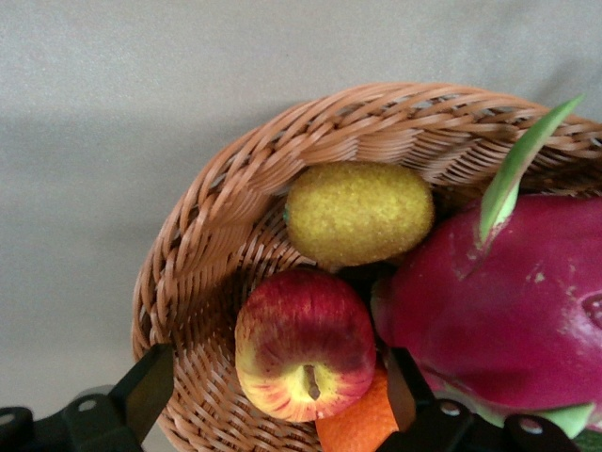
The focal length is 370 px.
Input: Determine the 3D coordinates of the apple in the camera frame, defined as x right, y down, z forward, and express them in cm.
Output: 0.0, 4.4, 15.4
